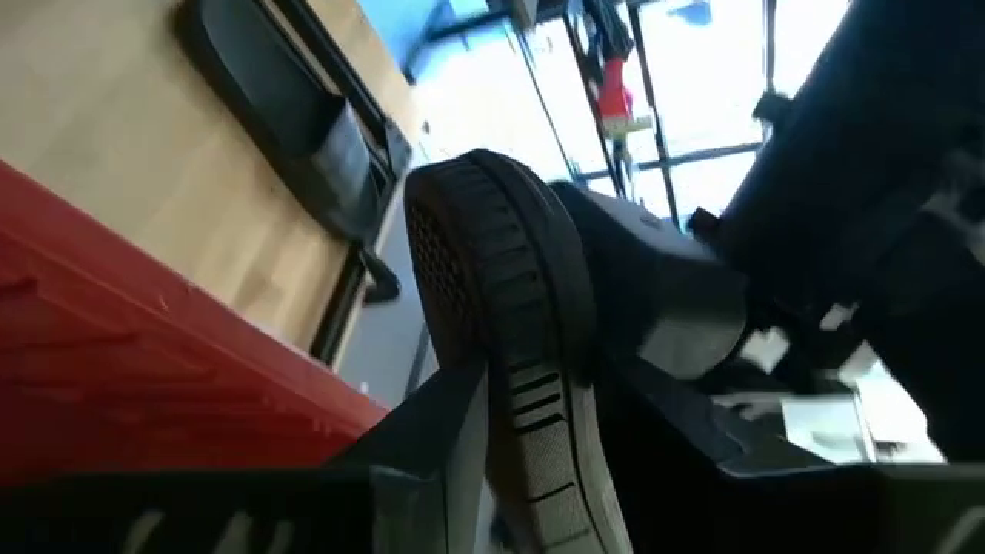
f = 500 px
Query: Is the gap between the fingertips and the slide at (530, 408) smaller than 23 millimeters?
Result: yes
